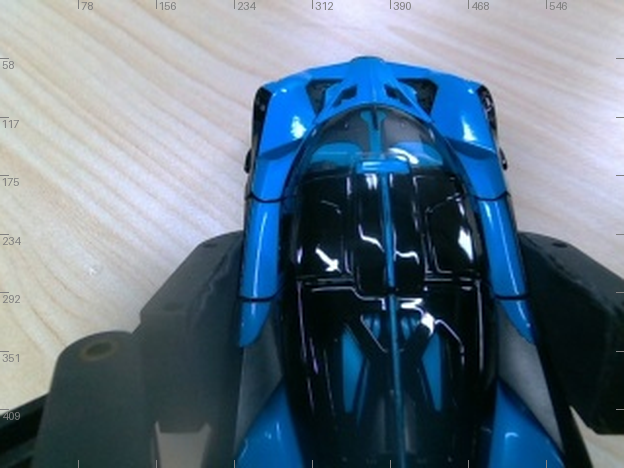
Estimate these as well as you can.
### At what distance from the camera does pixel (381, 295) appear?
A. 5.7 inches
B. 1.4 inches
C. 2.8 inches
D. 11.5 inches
C. 2.8 inches

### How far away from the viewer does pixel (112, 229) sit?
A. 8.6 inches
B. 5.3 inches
B. 5.3 inches

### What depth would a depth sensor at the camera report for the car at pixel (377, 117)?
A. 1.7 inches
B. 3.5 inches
B. 3.5 inches

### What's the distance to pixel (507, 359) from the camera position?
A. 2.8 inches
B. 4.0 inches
A. 2.8 inches

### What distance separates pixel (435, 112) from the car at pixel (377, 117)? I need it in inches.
0.6 inches.

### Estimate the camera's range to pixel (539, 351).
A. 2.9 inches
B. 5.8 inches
A. 2.9 inches

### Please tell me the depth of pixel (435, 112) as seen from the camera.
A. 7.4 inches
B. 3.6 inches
B. 3.6 inches

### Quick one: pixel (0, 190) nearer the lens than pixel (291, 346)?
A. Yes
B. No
B. No

